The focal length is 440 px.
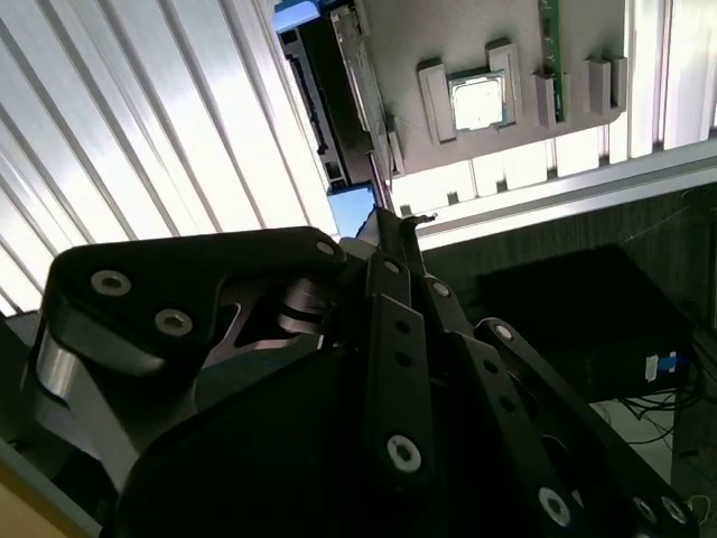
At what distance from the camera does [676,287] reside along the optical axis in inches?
52.61

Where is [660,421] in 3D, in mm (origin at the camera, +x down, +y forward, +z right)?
(483, 1361, 941)

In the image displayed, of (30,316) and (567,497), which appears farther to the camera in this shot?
(30,316)

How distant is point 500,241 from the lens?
1.286m

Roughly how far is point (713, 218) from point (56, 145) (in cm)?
149.5

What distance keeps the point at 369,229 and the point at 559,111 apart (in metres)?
0.213

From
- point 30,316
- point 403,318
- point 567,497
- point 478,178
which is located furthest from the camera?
point 30,316

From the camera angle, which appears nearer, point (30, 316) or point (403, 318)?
point (403, 318)

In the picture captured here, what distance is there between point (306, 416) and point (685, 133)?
38.2cm

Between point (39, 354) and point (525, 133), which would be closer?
point (39, 354)

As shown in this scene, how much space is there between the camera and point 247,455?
62 millimetres

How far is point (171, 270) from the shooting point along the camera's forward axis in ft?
0.283

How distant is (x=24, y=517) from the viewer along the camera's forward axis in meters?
0.651

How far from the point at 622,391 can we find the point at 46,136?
1.227 metres

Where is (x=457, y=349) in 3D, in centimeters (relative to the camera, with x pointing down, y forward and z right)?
(1.8, 9.5, 2.2)

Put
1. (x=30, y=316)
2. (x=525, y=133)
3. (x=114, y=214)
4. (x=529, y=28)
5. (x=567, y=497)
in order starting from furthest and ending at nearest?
(x=30, y=316)
(x=114, y=214)
(x=525, y=133)
(x=529, y=28)
(x=567, y=497)

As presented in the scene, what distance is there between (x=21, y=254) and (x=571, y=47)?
0.485 meters

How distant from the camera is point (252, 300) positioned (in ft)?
0.341

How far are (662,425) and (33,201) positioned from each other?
167.5cm

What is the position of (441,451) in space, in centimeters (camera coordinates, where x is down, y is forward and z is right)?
(3.2, 7.7, 1.5)

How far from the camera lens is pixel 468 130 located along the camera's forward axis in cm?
31.7

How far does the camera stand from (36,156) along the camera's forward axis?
354 mm

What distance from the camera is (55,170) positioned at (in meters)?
0.360
